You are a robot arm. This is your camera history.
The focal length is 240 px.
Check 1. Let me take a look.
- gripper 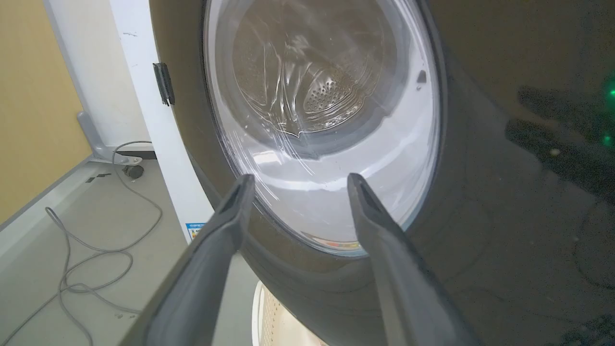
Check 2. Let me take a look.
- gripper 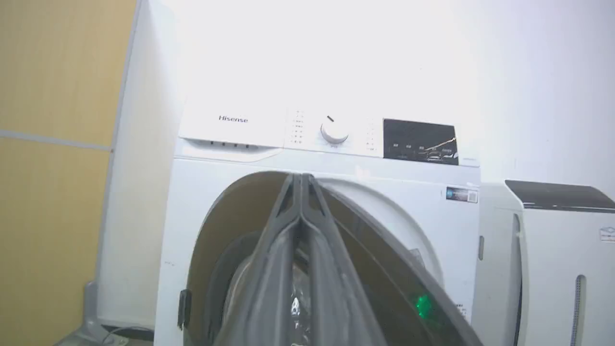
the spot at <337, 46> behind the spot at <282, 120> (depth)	366 millimeters
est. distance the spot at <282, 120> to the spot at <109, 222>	910 millimeters
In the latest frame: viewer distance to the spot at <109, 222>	916 millimeters
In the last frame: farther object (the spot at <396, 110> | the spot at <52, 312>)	the spot at <52, 312>
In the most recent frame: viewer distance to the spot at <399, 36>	864 millimeters
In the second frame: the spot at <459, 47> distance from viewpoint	875 millimeters
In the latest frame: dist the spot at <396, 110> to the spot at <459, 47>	652 millimeters
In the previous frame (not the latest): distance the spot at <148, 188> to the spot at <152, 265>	369 millimeters
